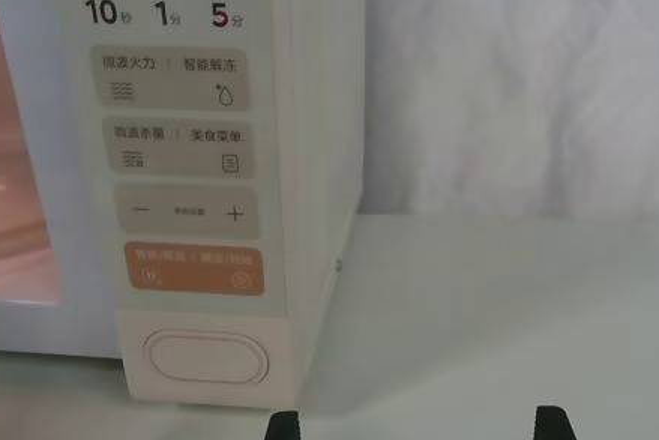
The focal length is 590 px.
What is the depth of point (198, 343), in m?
0.265
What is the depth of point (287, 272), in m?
0.248
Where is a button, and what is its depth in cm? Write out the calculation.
Pixel: (206, 356)
Endpoints: (145, 354), (267, 361)
Apparent size = √((267 − 145)² + (361 − 354)²) = 122 px
Actual size ≈ 5.6 cm
Distance = focal length × actual size / apparent size = 590 × 5.6 / 122 = 27.1 cm
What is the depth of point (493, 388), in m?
0.321
